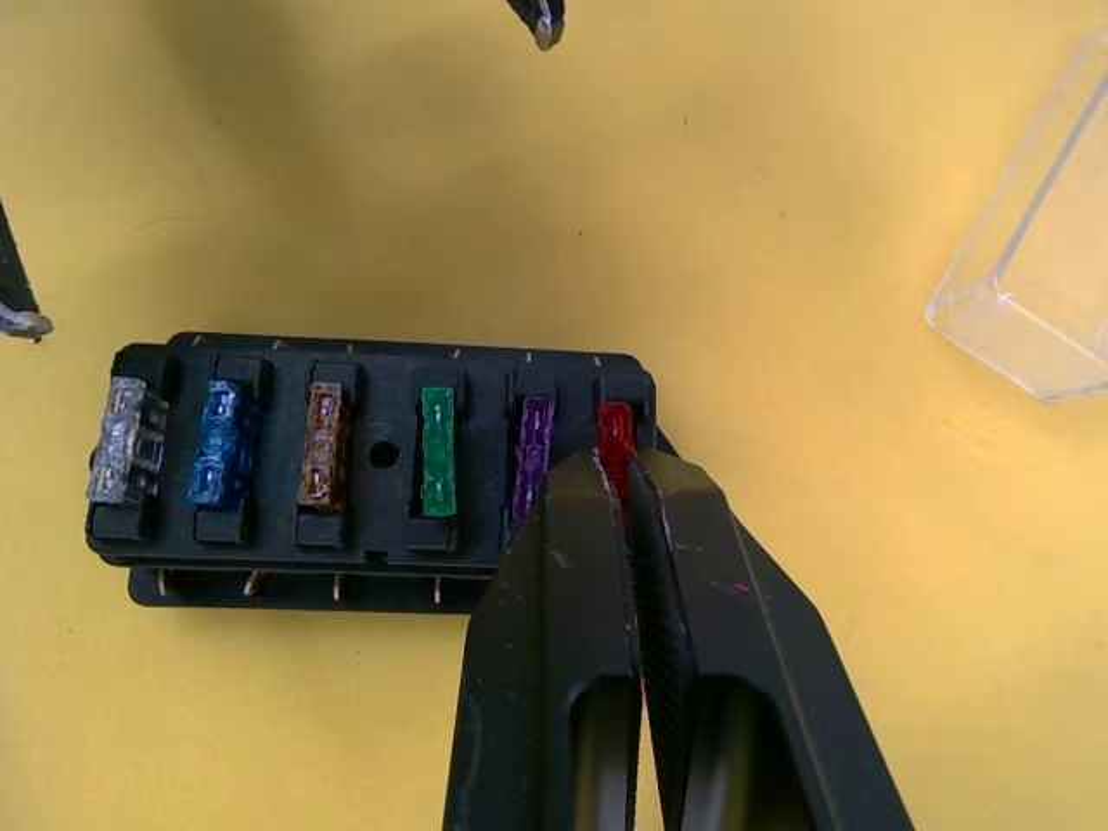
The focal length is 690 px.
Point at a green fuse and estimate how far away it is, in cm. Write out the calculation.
Position in the image: (437, 399)
Endpoints: (437, 388), (439, 514)
Size in pixels = √((439 - 437)² + (514 - 388)²) = 126 px
True size ≈ 2.1 cm
Depth = focal length × true size / size in pixels = 690 × 2.1 / 126 = 11.5 cm
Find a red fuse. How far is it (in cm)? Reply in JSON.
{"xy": [613, 416], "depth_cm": 10.5}
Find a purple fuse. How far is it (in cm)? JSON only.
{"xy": [537, 425], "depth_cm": 11.4}
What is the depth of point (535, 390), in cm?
11.8
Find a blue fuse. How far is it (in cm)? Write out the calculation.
Position in the image: (220, 483)
Endpoints: (217, 507), (238, 383)
Size in pixels = √((238 - 217)² + (507 - 383)²) = 126 px
True size ≈ 2.0 cm
Depth = focal length × true size / size in pixels = 690 × 2.0 / 126 = 11.0 cm
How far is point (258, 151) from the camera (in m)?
0.15
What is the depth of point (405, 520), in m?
0.11
